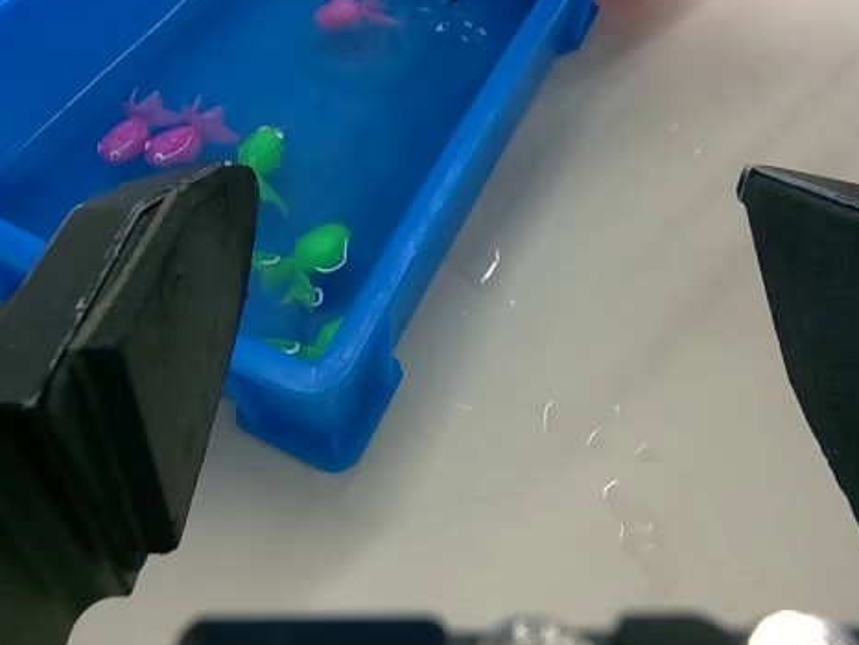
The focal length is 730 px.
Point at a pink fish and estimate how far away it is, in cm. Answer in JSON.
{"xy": [343, 13], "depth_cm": 35.7}
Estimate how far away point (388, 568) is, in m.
0.227
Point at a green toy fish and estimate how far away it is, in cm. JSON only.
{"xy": [319, 253], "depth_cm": 27.7}
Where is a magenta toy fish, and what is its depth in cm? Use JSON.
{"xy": [181, 144], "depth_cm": 29.5}
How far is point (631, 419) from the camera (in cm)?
26.5
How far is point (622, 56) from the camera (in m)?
0.384
